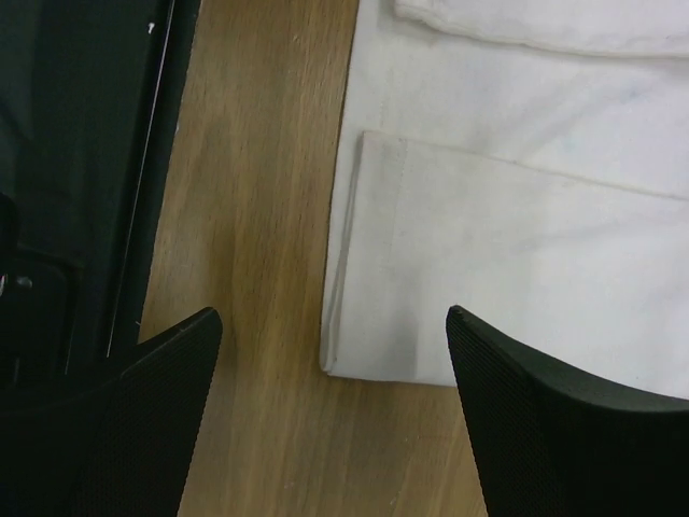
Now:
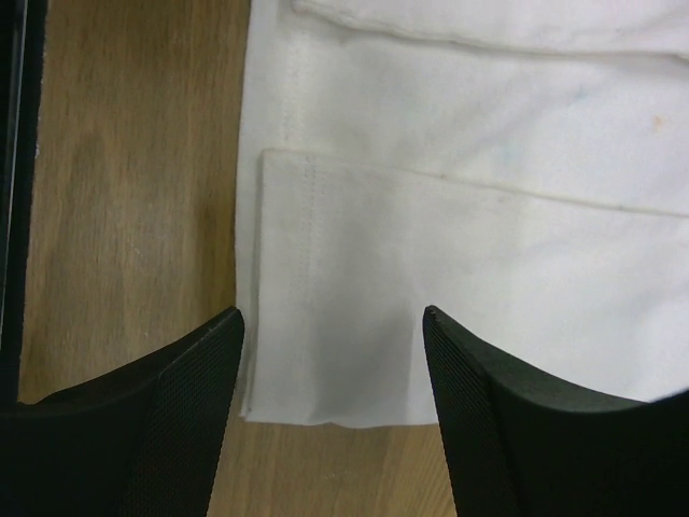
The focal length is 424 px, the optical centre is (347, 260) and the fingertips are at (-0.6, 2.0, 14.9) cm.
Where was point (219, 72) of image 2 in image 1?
[328, 67]
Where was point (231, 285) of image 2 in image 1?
[325, 250]
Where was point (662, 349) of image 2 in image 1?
out of view
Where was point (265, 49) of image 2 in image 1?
[367, 48]
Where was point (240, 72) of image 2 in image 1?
[346, 67]
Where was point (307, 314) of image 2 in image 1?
[387, 277]
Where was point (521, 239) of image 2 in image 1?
[581, 221]
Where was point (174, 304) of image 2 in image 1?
[277, 265]
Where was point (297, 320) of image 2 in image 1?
[378, 281]
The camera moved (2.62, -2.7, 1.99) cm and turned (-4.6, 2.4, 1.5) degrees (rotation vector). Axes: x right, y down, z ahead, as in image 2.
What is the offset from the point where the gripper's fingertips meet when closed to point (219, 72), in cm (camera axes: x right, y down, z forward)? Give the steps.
Match in image 1: (328, 67)
Lens distortion: small
Without the rotation = (328, 67) rotated by (4.6, -2.4, -1.5) degrees = (303, 24)
Disparity in x = 303 - 219 = 84 px
Pixels from centre = 303 - 347 = -44 px
Depth = (focal length * move right - pixels from centre * move ahead) / disparity = (424 * 2.62 - (-44) * 1.99) / 84 = (1110.88 - (-87.56)) / 84 = 1198.44 / 84 = 14.3 cm
Right of the camera = (x - centre x) * depth / focal length = (219 - 347) * 14.3 / 424 = -4.3 cm
Down from the camera = (y - centre y) * depth / focal length = (72 - 260) * 14.3 / 424 = -6.3 cm
From the fingertips = (right, down, depth) - fingertips = (-4.3, -6.3, 14.3) - (-0.6, 2.0, 14.9) = (-3.7, -8.3, -0.6) cm
If I closed now, would that point be between the fingertips? no
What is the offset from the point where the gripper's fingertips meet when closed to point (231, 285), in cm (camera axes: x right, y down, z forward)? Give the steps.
Match in image 1: (325, 250)
Lens distortion: small
Without the rotation = (325, 250) rotated by (4.6, -2.4, -1.5) degrees = (306, 217)
Disparity in x = 306 - 231 = 75 px
Pixels from centre = 306 - 347 = -41 px
Depth = (focal length * move right - pixels from centre * move ahead) / disparity = (424 * 2.62 - (-41) * 1.99) / 75 = (1110.88 - (-81.59)) / 75 = 1192.47 / 75 = 15.9 cm
Right of the camera = (x - centre x) * depth / focal length = (231 - 347) * 15.9 / 424 = -4.4 cm
Down from the camera = (y - centre y) * depth / focal length = (285 - 260) * 15.9 / 424 = 0.9 cm
From the fingertips = (right, down, depth) - fingertips = (-4.4, 0.9, 15.9) - (-0.6, 2.0, 14.9) = (-3.8, -1.1, 1.0) cm
If I closed now, would that point be between the fingertips? maybe
